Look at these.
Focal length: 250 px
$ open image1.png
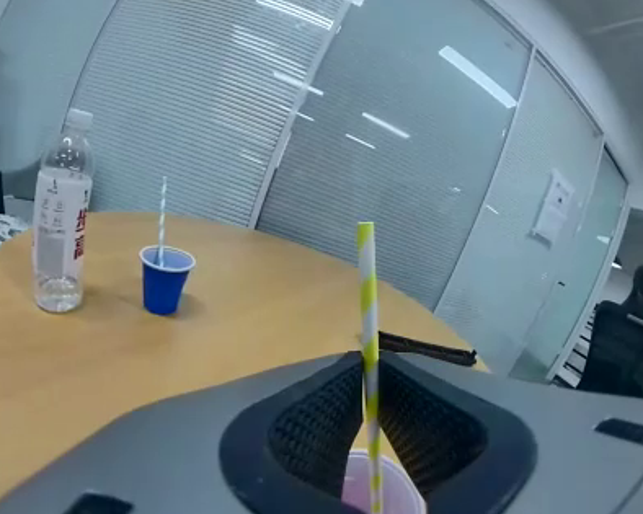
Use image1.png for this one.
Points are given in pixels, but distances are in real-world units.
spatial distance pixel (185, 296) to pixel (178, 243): 22.9 centimetres
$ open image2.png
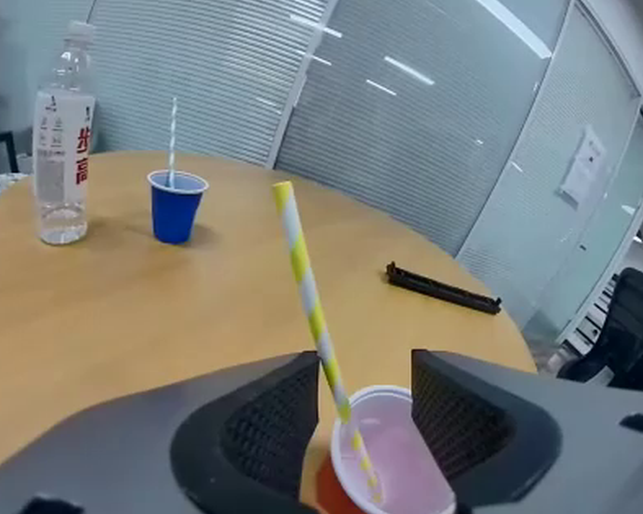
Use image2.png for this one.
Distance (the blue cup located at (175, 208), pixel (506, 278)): 178.0 centimetres
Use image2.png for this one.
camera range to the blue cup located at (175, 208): 27.9 centimetres
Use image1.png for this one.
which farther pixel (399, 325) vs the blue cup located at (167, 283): Pixel (399, 325)
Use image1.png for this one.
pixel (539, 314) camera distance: 149.2 centimetres
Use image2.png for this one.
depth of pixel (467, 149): 95.9 centimetres
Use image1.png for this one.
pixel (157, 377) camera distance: 23.4 centimetres
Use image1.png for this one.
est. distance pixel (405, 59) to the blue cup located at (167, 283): 124.7 centimetres
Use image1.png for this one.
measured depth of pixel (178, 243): 56.7 centimetres
